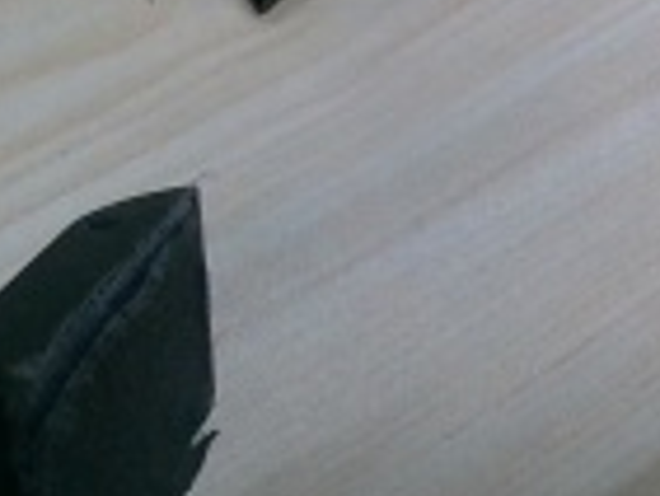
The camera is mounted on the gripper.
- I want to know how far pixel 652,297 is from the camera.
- I'd say 0.142 meters.
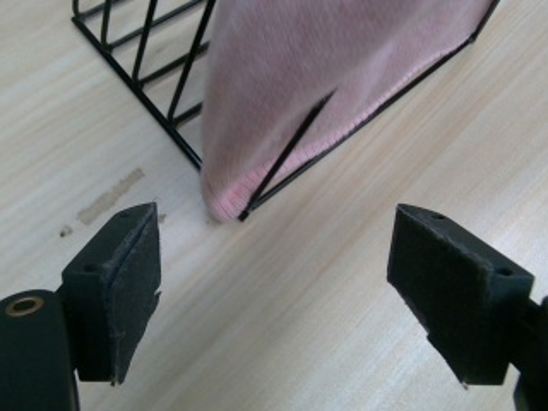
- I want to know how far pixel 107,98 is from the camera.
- I'd say 0.201 meters.
